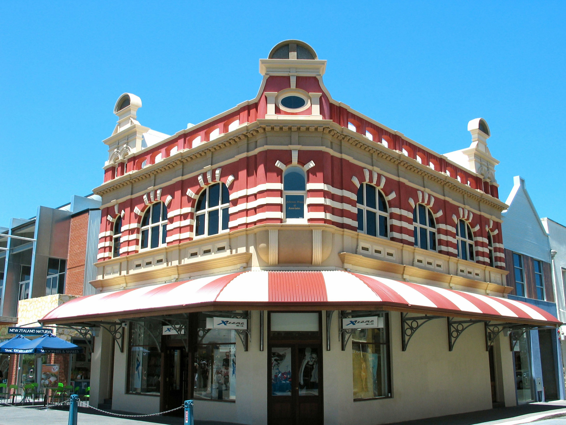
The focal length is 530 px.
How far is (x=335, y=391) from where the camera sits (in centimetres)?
1561

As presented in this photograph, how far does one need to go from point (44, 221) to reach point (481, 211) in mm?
23326

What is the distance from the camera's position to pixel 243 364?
16.2m

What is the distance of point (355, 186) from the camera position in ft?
60.5

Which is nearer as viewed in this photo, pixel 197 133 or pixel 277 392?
pixel 277 392

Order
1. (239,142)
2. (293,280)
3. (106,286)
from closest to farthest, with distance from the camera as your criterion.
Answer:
(293,280), (239,142), (106,286)

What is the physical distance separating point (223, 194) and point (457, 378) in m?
11.5

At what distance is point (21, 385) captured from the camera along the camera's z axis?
23.4m

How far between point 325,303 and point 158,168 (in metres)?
10.2

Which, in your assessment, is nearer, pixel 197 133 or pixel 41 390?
pixel 197 133

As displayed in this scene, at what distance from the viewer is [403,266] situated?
18.9 meters

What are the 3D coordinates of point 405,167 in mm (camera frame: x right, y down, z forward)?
(4814, -1755, 20875)

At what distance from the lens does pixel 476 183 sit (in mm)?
25828

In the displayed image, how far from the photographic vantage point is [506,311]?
20.0m

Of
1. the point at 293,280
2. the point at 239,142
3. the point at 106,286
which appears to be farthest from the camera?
the point at 106,286

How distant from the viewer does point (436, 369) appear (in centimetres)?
1966

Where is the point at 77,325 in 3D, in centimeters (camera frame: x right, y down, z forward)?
(-870, 478, 2248)

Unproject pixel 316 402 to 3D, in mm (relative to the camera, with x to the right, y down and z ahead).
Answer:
(991, 5602, 15734)

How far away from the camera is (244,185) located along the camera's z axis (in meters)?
17.9

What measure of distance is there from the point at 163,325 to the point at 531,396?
18.7m

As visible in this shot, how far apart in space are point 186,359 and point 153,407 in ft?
6.99

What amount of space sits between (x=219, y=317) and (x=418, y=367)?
24.8 feet

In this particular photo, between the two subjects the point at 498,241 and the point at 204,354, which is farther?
the point at 498,241
